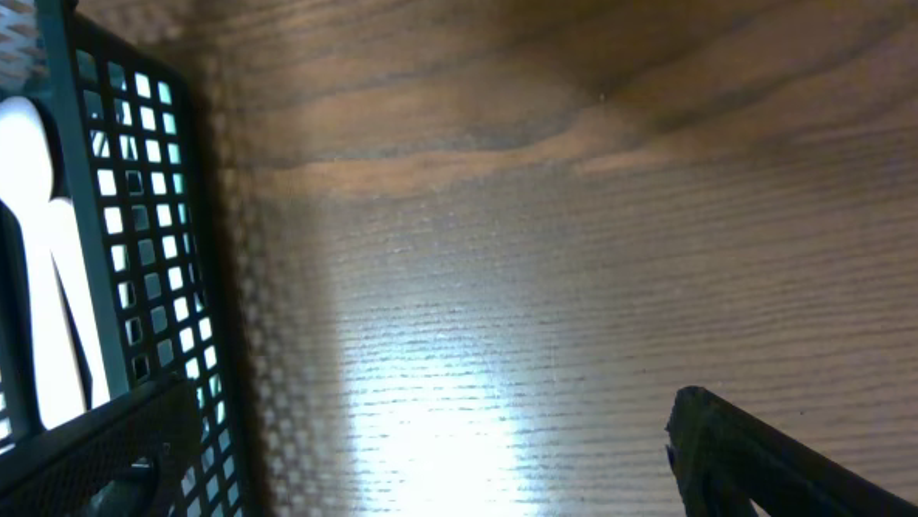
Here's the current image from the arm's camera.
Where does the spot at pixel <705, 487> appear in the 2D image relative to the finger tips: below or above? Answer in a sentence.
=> In the 2D image, the spot at pixel <705, 487> is below the finger tips.
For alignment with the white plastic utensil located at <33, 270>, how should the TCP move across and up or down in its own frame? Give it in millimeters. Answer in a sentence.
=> Move 187 mm left and 40 mm down.
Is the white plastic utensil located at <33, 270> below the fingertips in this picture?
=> No.
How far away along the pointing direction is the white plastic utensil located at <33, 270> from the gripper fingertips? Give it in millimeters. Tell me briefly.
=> The white plastic utensil located at <33, 270>: 132 mm.
